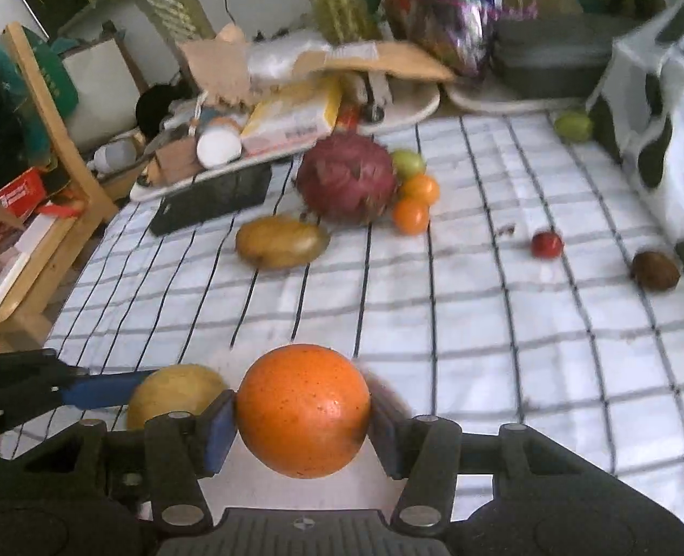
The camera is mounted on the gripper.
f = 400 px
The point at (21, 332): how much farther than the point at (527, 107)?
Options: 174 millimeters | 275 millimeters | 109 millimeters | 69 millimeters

275 millimeters

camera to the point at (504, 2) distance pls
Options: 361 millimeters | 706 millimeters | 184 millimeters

361 millimeters

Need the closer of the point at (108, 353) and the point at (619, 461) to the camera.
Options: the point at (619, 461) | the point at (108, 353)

the point at (619, 461)

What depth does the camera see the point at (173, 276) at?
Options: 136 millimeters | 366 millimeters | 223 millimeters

366 millimeters

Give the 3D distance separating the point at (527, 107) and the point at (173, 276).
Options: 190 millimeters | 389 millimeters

389 millimeters

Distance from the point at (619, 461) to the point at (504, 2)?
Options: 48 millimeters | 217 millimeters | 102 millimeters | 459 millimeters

459 millimeters

